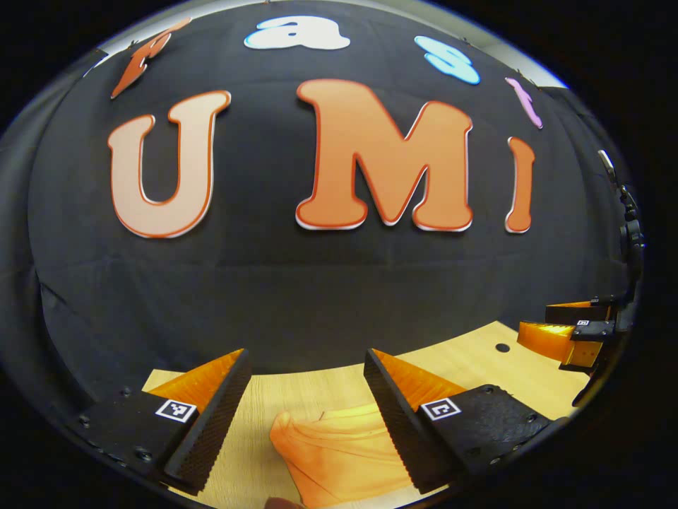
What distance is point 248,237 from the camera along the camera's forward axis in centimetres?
35.7

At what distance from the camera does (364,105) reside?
0.324 m

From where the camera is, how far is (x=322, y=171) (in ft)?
1.134

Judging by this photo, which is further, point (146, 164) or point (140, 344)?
point (140, 344)

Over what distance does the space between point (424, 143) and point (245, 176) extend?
336 millimetres

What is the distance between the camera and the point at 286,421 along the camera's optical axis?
32.6cm

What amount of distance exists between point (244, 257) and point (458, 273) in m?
0.474

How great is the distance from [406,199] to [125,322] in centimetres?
68.8

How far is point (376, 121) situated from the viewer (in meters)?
0.336

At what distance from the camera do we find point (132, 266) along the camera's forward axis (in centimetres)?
31.7

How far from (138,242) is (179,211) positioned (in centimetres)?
12.3

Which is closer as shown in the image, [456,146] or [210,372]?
[210,372]

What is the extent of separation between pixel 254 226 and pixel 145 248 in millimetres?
235

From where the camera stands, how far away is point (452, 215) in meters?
0.426

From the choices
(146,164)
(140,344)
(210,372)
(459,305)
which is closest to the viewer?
(210,372)

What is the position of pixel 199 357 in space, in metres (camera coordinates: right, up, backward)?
(-0.314, -0.275, -0.400)

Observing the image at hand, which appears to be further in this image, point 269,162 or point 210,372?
point 269,162

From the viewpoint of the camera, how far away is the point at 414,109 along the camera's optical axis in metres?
0.337

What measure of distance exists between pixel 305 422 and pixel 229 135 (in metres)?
0.630

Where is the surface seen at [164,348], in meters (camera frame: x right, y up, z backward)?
(-0.400, -0.255, -0.372)

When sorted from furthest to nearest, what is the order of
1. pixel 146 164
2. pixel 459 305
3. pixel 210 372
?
pixel 459 305
pixel 146 164
pixel 210 372

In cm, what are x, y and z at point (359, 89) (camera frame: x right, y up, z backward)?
(5.4, 34.6, -31.4)

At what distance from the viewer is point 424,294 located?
0.483 metres
